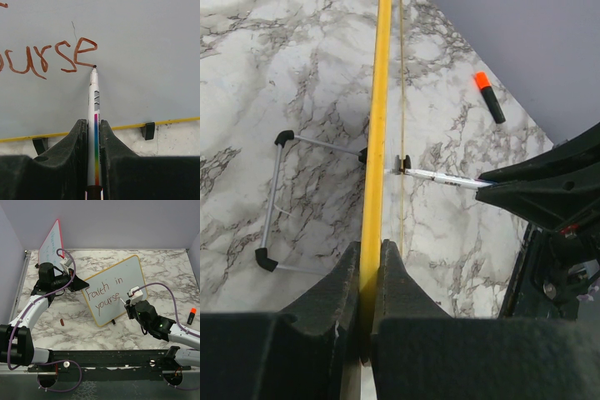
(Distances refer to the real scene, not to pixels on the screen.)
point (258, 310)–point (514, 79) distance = 696 millimeters
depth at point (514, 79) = 783 millimeters
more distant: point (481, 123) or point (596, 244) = point (481, 123)
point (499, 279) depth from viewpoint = 523 millimeters
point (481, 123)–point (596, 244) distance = 276 millimeters
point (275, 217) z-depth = 359 millimeters
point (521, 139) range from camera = 717 millimeters
